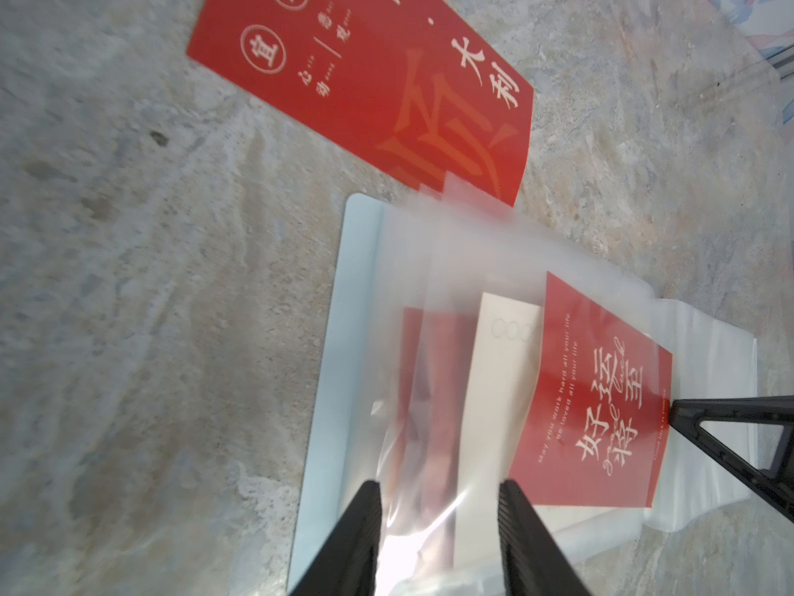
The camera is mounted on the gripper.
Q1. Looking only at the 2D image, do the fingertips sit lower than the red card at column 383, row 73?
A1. yes

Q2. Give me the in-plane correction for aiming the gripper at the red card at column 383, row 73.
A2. 24 mm left and 106 mm up

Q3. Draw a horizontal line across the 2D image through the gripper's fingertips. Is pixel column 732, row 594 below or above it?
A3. below

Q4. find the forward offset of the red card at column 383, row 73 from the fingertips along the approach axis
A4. approximately 104 mm

